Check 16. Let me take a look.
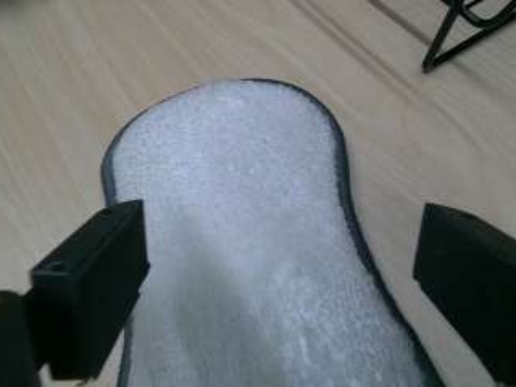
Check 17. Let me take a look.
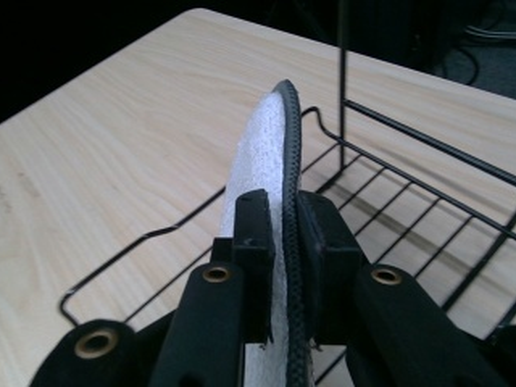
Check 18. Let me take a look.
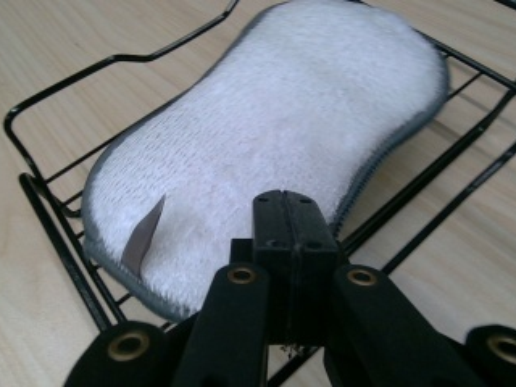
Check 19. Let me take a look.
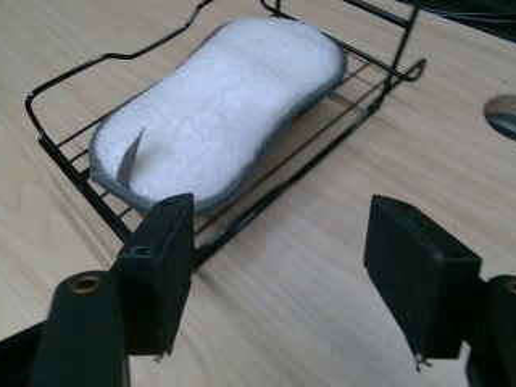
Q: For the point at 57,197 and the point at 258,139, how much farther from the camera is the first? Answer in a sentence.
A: The distance from the camera to the point at 57,197 minus the distance to the point at 258,139 comes out to 4.4 cm.
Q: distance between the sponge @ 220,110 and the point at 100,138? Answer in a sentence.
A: The estimated distance from the point at 100,138 to the sponge @ 220,110 is 6.4 cm.
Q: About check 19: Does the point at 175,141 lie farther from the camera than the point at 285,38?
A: no
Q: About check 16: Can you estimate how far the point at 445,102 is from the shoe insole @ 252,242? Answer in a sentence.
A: The straight-line distance between the shoe insole @ 252,242 and the point at 445,102 is 11.2 cm.
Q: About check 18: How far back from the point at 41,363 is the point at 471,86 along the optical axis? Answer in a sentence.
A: The distance from the camera to the point at 471,86 exceeds that to the point at 41,363 by 6.1 cm.
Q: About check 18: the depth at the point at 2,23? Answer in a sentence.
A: From the lens, the point at 2,23 is about 27.4 cm away.
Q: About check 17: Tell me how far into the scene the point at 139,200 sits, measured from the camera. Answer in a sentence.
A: From the lens, the point at 139,200 is about 28.0 cm away.
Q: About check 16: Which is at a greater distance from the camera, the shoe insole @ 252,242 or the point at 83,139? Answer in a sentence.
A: Of the shoe insole @ 252,242 and the point at 83,139, the camera is farther from the point at 83,139.
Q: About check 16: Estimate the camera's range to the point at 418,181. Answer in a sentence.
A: The point at 418,181 sits 14.7 cm from the camera.
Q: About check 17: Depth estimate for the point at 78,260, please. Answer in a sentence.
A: The distance between the camera and the point at 78,260 comes out to 25.6 cm.
